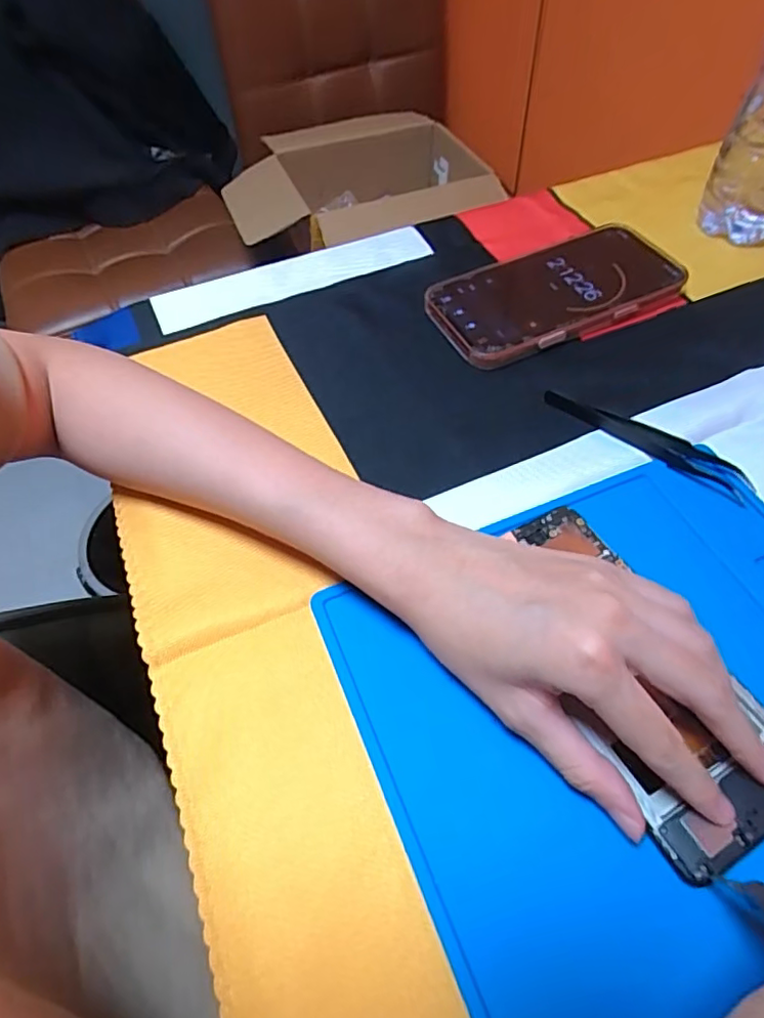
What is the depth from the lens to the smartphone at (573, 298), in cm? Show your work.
Edge pixels: (443, 334), (666, 256)
True span across the view ≈ 16.0 cm
Span in the image = √((666 − 443)² + (334 − 256)²) = 236 px
Focal length ≈ 590 px
Depth = focal length × true span / span in the image = 590 × 16.0 / 236 = 40.0 cm
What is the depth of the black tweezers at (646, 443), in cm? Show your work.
Edge pixels: (547, 391), (757, 498)
True span across the view ≈ 12.9 cm
Span in the image = √((757 − 547)² + (498 − 391)²) = 236 px
Depth = focal length × true span / span in the image = 590 × 12.9 / 236 = 32.2 cm
